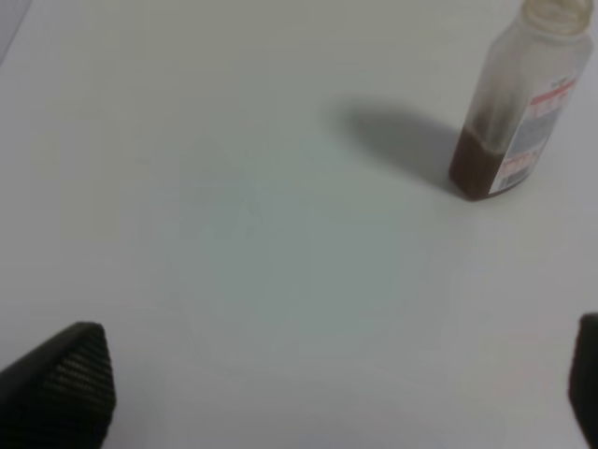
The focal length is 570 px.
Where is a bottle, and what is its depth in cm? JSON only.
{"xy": [536, 61], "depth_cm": 32.3}
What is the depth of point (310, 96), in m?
0.488
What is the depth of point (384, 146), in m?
0.450
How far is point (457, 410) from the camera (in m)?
0.317
